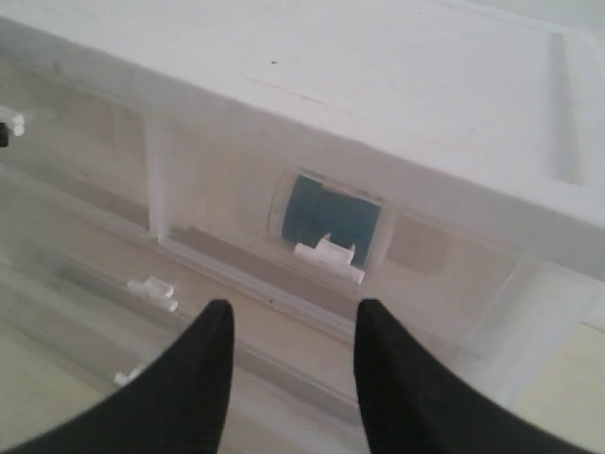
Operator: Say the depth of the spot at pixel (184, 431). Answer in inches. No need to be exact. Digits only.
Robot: 3
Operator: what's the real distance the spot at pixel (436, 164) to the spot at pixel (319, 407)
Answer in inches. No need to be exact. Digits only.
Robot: 9
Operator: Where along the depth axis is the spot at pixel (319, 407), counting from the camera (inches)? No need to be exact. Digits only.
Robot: 12
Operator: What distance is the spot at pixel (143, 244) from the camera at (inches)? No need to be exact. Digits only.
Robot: 10
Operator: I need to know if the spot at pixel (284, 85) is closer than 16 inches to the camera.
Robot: Yes
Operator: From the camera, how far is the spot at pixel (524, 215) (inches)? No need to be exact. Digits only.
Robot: 6
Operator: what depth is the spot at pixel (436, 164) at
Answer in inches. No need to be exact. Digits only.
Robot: 6
